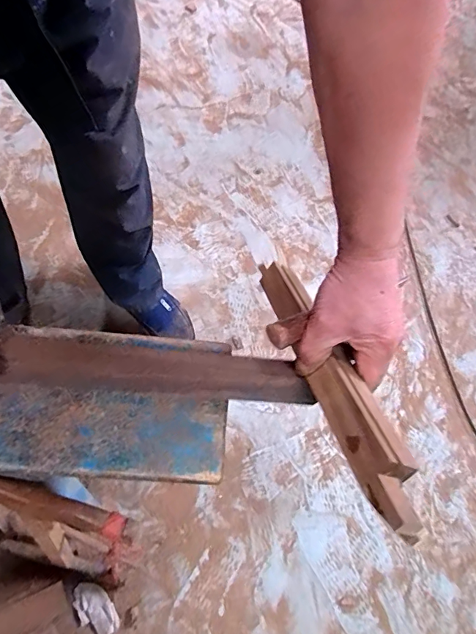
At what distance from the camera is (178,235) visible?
1109mm

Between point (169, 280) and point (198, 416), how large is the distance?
64.5 cm

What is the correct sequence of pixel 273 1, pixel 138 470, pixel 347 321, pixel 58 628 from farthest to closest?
pixel 273 1 → pixel 58 628 → pixel 138 470 → pixel 347 321

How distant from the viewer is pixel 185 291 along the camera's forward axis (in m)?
1.047

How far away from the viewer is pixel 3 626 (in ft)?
2.600

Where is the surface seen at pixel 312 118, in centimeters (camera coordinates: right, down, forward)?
(21.4, -57.1, 126.7)

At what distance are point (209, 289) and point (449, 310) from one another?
59.8cm

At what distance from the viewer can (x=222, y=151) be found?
121.9 centimetres

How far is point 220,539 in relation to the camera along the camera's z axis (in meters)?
0.871

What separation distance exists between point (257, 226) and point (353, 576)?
0.813 m

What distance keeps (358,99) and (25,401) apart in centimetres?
39.2

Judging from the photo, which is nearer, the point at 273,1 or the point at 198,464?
the point at 198,464

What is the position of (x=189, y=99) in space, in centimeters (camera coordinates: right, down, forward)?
(-14.3, -63.9, 128.9)

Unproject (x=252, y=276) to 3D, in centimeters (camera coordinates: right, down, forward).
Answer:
(3.5, -10.0, 108.6)

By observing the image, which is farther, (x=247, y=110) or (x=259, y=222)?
(x=247, y=110)

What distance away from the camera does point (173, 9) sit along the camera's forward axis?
1.433m

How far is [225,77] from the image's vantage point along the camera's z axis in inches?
52.79

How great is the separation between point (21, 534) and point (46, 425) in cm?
54.8

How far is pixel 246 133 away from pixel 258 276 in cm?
45.3

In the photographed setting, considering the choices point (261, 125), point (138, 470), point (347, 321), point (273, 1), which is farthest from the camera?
point (273, 1)

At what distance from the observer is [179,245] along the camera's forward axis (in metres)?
1.097

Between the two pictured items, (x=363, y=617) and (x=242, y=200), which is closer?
(x=363, y=617)

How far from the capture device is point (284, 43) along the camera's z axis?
4.670 ft
